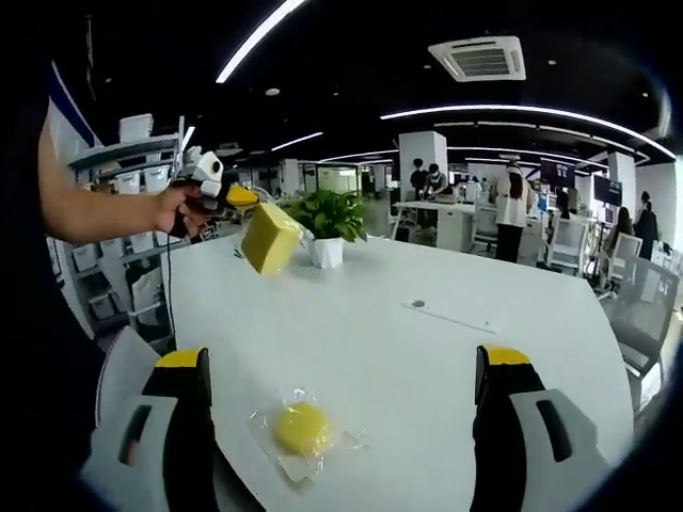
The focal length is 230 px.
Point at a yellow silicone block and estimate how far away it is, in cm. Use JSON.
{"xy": [269, 238], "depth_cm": 28.4}
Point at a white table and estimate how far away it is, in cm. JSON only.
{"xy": [448, 363], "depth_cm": 38.0}
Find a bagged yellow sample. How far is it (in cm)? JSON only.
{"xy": [301, 428], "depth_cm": 23.2}
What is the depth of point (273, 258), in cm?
29.6
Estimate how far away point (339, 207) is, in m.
0.850
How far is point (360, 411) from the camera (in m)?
0.299
